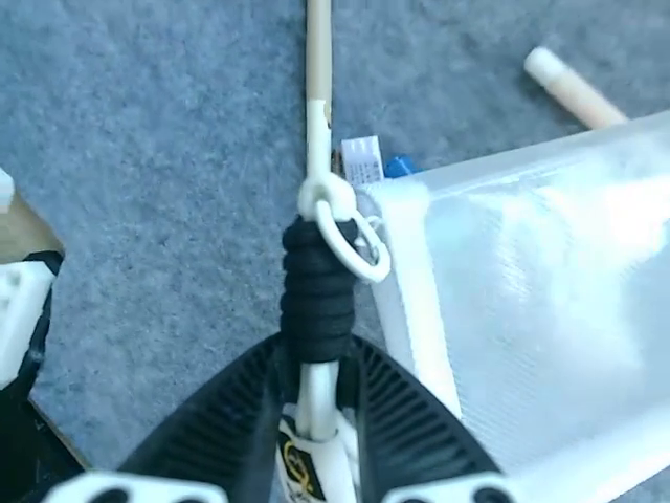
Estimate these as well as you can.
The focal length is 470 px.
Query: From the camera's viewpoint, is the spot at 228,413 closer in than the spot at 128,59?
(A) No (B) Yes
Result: B
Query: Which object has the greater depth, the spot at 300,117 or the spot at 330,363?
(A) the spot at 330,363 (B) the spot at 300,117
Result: B
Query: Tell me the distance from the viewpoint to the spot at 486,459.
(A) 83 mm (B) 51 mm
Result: A
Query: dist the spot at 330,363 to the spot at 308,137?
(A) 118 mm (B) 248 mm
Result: A
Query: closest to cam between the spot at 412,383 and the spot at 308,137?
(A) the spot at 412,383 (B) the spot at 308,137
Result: A
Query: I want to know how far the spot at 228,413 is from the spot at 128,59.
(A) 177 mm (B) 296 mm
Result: A
